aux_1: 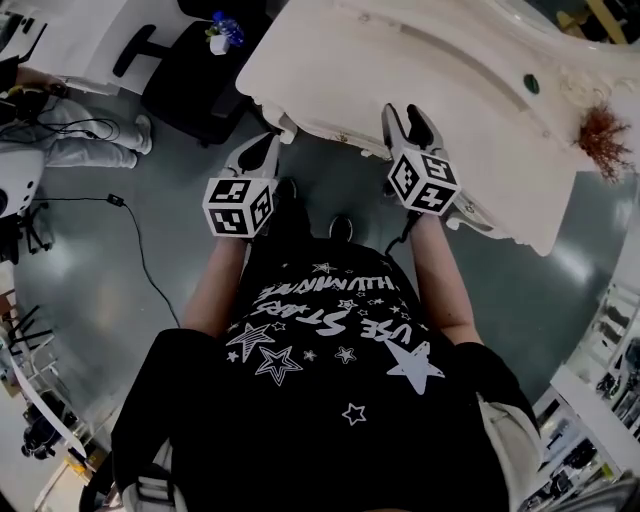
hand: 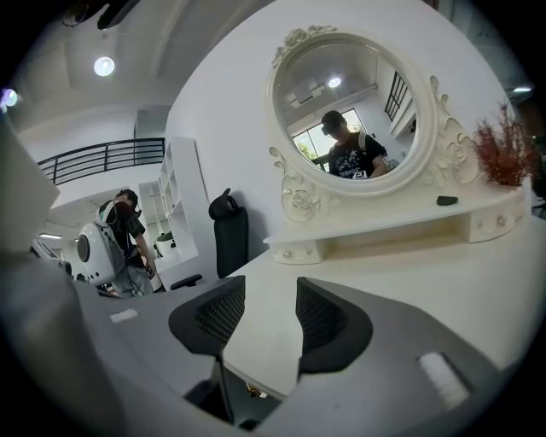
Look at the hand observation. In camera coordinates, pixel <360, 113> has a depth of 285 millimeters.
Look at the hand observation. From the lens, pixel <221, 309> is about 64 millimeters away.
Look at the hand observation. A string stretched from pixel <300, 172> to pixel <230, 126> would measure 619 millimeters.
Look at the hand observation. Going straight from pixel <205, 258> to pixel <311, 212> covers 990 millimeters.
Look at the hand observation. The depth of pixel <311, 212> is 430 millimeters.
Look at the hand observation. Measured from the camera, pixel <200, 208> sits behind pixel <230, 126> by 378 millimeters.
